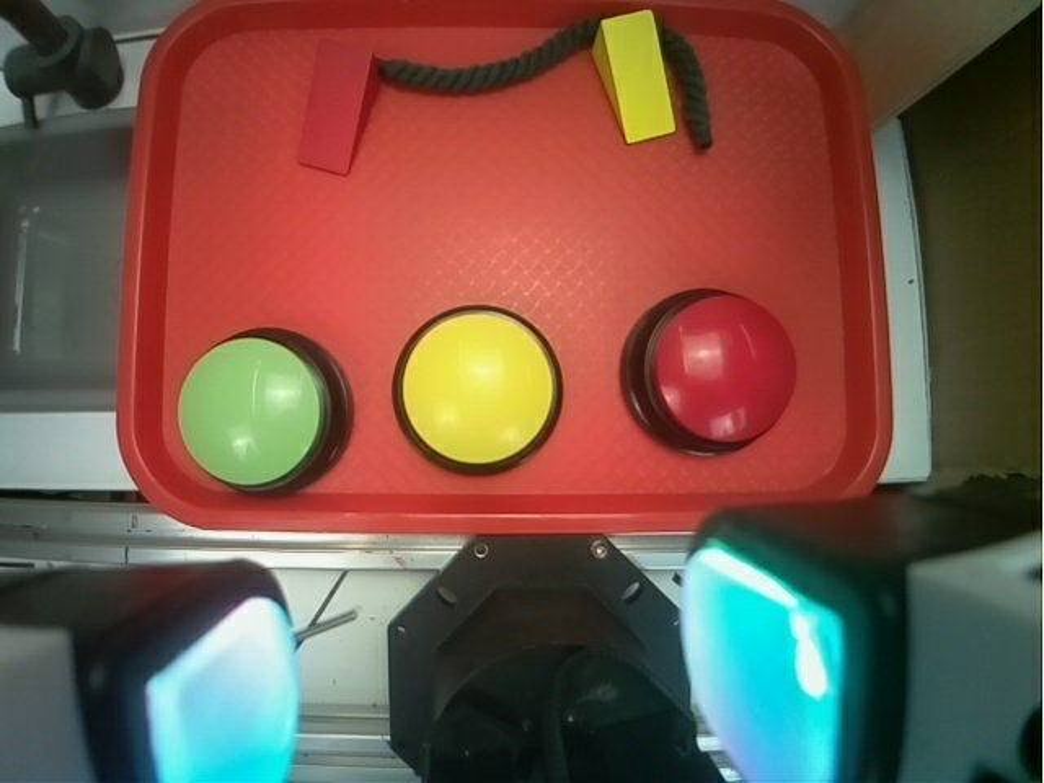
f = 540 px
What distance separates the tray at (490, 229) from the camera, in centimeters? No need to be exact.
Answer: 29
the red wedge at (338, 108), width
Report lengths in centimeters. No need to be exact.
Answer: 3
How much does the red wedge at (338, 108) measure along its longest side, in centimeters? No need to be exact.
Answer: 6
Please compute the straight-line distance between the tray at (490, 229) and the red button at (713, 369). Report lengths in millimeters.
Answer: 135
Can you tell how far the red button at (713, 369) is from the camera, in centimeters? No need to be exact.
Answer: 25
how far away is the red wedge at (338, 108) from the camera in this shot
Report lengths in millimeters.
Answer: 276
